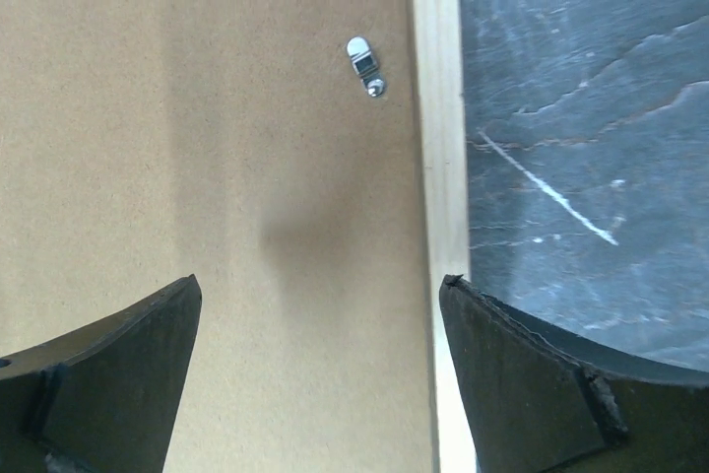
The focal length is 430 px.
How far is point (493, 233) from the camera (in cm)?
17.2
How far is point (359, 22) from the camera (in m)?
0.166
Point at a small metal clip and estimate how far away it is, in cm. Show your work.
Position in the image: (364, 64)
Edge pixels: (353, 39), (380, 96)
Apparent span = √((380 - 353)² + (96 - 39)²) = 63 px
Actual span ≈ 2.5 cm
Depth = focal length × actual span / apparent span = 430 × 2.5 / 63 = 17.1 cm
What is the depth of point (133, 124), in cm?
19.6
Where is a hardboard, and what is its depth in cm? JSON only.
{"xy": [156, 142], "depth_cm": 19.6}
